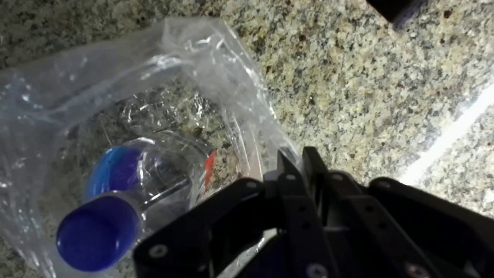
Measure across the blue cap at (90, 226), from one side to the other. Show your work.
Real size ≈ 3.0 cm
Opposite edges: (74, 209), (121, 257)
Size in the image = √((121 - 74)² + (257 - 209)²) = 67 px
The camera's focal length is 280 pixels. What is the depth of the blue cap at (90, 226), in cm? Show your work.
Distance from the camera = focal length × real size / size in the image = 280 × 3.0 / 67 = 12.5 cm
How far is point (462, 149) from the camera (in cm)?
29.5
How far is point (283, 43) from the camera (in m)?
0.285
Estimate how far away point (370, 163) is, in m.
0.299
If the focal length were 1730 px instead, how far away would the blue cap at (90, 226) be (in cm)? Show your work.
Distance from the camera = focal length × real size / size in the image = 1730 × 3.0 / 67 = 77.5 cm
